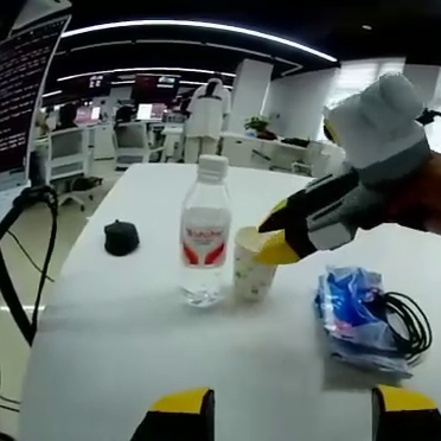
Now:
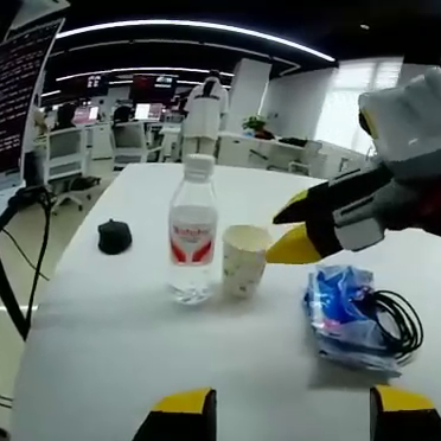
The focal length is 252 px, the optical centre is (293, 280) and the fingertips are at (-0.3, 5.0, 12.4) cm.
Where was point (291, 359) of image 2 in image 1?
[301, 361]
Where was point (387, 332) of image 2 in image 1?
[397, 333]
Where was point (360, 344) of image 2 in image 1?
[373, 346]
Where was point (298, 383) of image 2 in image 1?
[307, 385]
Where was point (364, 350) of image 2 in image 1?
[376, 352]
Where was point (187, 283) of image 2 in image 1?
[199, 286]
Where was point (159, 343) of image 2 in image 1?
[170, 346]
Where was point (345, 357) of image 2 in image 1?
[358, 359]
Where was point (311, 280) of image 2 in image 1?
[321, 282]
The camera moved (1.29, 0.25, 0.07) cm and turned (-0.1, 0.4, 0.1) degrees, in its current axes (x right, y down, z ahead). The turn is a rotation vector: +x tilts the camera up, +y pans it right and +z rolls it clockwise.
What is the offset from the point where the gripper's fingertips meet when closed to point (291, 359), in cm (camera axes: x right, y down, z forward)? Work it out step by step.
In image 1: (301, 361)
Lens distortion: too large to triangulate
Depth ≈ 27.2 cm
Right of the camera ≈ -0.2 cm
Down from the camera ≈ 8.9 cm
Offset = (right, down, depth) - fingertips = (-0.2, 8.9, 27.2) - (-0.3, 5.0, 12.4) = (0.1, 3.9, 14.8) cm
Is that point where the fingertips would close? no
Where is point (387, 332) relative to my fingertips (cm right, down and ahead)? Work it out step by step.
In image 1: (397, 333)
Lens distortion: too large to triangulate
Depth ≈ 30.7 cm
Right of the camera ≈ 12.3 cm
Down from the camera ≈ 6.8 cm
Offset = (right, down, depth) - fingertips = (12.3, 6.8, 30.7) - (-0.3, 5.0, 12.4) = (12.6, 1.8, 18.3) cm
Is that point where the fingertips would close? no
